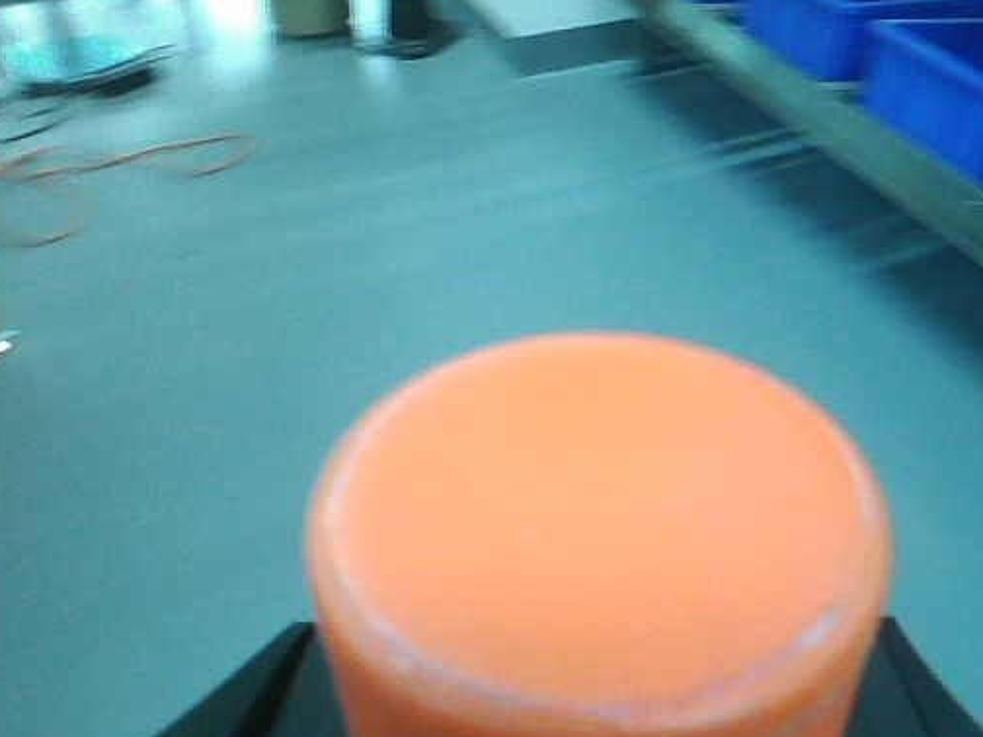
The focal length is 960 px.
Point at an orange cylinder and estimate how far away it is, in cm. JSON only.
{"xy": [593, 568], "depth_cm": 7.6}
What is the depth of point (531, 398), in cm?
9.2
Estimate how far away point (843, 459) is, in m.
0.085
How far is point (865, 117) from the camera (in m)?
1.683
